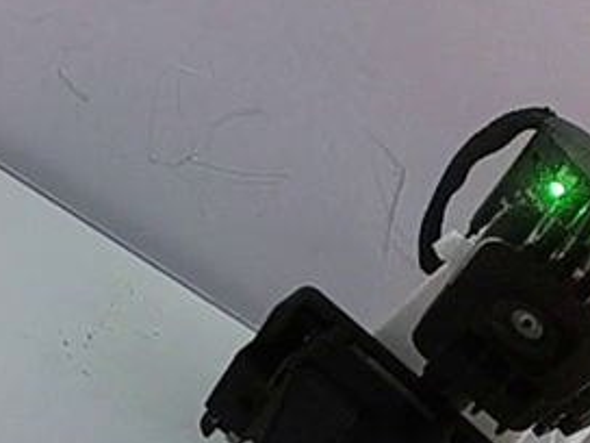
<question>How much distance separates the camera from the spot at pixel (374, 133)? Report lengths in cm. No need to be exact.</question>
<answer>~66 centimetres.</answer>
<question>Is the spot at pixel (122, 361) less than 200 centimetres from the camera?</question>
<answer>Yes.</answer>
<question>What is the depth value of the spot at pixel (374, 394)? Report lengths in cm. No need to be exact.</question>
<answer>~18 centimetres.</answer>
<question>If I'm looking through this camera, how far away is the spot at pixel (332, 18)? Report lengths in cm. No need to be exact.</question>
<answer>~63 centimetres.</answer>
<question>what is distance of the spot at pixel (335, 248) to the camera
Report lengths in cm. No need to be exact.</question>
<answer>~72 centimetres.</answer>
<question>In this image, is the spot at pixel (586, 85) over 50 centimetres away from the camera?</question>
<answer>Yes.</answer>
